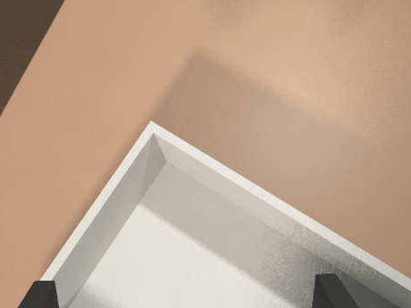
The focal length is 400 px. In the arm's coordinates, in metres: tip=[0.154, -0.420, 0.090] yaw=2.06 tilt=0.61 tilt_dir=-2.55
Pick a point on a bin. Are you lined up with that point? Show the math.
Bin: at (210, 294)
Where the gripper would land, going straight down: (202, 275)
Error right in the picture ≈ 0.006 m
Error up in the picture ≈ -0.012 m
Picture right, in the arm's axes = (cos(yaw), sin(yaw)) = (cos(2.06), sin(2.06)) = (-0.470, 0.883)
Picture up, in the arm's axes = (-sin(yaw), cos(yaw)) = (-0.883, -0.470)
Move = error right × picture right + error up × picture up = 0.006 × (-0.470, 0.883) + (-0.012) × (-0.883, -0.470) = (0.008, 0.011) m
Target = tip + move = (0.154, -0.420) + (0.008, 0.011) = (0.162, -0.409) m
Length of the move = √(0.008² + 0.011²) = 0.014 m
Lined up (within 0.02 m)? 0.014 < 0.02, so yes
